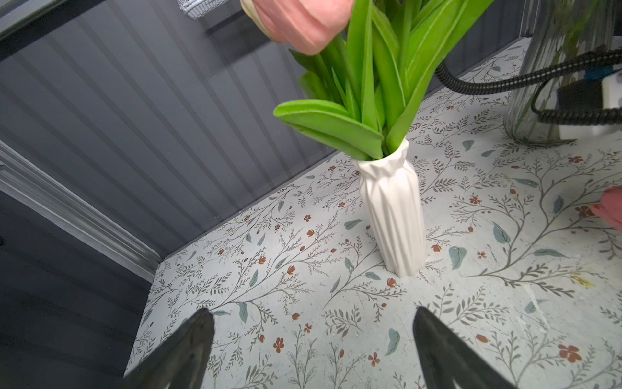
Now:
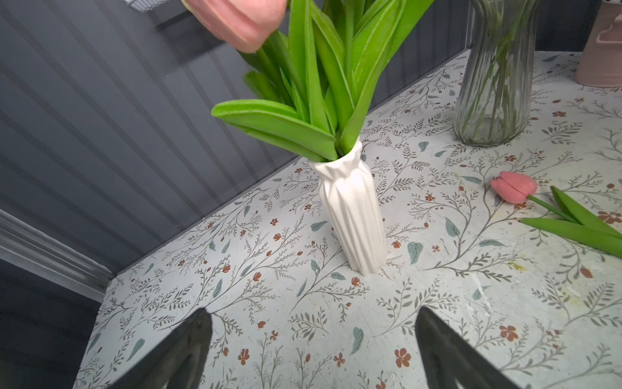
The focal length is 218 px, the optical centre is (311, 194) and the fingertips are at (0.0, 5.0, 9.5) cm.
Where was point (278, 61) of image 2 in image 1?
[331, 61]
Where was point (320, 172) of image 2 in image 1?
[364, 170]
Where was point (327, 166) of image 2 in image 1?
[372, 165]
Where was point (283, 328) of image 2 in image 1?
[317, 322]
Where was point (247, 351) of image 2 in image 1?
[281, 340]
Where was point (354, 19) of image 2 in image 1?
[412, 15]
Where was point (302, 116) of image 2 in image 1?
[353, 115]
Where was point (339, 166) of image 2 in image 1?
[384, 164]
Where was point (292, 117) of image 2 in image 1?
[345, 116]
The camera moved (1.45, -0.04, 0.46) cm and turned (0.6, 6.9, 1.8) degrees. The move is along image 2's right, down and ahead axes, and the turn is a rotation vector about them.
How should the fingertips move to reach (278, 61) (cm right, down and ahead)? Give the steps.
Same point in image 1: (331, 61)
Lens distortion: small
With the camera's turn undone = (331, 61) rotated by (-0.6, -6.9, -1.8) degrees = (301, 64)
Parallax in x = 301 − 278 = 23 px
Pixels from centre = 301 − 311 = -10 px
Depth = (focal length × move right − pixels from centre × move ahead) ÷ parallax = (218 × 1.45 − (-10) × 0.46) ÷ 23 = (316.1 − (-4.6)) ÷ 23 = 320.7 ÷ 23 = 13.9 cm
Right of the camera ≈ -2.1 cm
Down from the camera ≈ -7.9 cm
Offset = (right, down, depth) − fingertips = (-2.1, -7.9, 13.9) − (0.0, 5.0, 9.5) = (-2.1, -12.9, 4.4) cm
Between the fingers? no
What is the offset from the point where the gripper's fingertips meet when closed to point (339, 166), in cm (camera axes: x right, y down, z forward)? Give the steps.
Same point in image 1: (384, 164)
Lens distortion: small
With the camera's turn undone = (384, 164) rotated by (-0.6, -6.9, -1.8) degrees = (355, 165)
Parallax in x = 355 − 339 = 16 px
Pixels from centre = 355 − 311 = 44 px
Depth = (focal length × move right − pixels from centre × move ahead) ÷ parallax = (218 × 1.45 − 44 × 0.46) ÷ 16 = (316.1 − 20.24) ÷ 16 = 295.86 ÷ 16 = 18.5 cm
Right of the camera ≈ 2.4 cm
Down from the camera ≈ -2.2 cm
Offset = (right, down, depth) − fingertips = (2.4, -2.2, 18.5) − (0.0, 5.0, 9.5) = (2.4, -7.2, 9.0) cm
Between the fingers? no
